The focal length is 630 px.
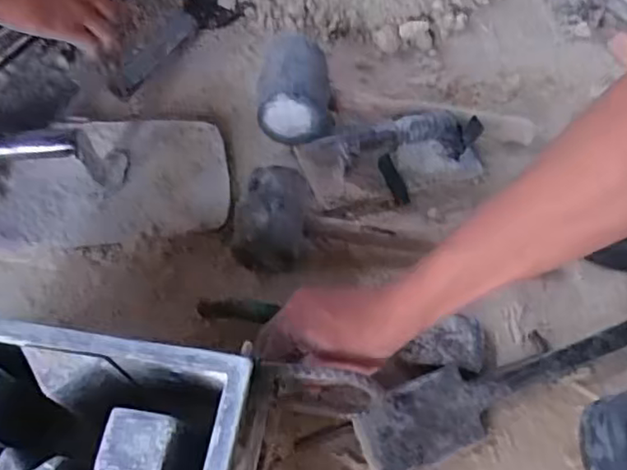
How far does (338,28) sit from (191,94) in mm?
196

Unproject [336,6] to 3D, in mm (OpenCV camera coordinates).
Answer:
(27, -263, 728)

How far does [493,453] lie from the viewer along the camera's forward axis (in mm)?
488

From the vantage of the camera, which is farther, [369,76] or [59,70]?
[369,76]

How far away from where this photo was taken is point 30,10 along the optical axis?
556mm

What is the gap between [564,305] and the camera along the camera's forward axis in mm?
569

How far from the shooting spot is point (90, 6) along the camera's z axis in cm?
58.7

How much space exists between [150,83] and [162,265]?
20.6cm

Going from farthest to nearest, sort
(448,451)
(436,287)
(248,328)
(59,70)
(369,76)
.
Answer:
(369,76)
(59,70)
(248,328)
(448,451)
(436,287)

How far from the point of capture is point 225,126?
2.160 ft

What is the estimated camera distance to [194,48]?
70.3 cm

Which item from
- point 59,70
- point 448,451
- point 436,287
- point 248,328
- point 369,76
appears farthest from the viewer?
point 369,76

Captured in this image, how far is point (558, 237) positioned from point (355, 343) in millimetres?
154

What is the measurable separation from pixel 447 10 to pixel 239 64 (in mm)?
259

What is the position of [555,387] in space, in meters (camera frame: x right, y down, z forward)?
(0.203, 0.129, 0.520)

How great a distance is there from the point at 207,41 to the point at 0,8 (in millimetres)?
226

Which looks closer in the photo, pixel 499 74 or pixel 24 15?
pixel 24 15

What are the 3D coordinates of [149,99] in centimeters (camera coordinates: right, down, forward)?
(-16.8, -13.9, 65.9)

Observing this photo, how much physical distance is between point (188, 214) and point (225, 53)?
217mm

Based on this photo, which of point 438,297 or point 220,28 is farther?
point 220,28

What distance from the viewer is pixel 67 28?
1.921 ft

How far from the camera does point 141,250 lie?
1.906 ft

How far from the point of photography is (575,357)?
52.0cm
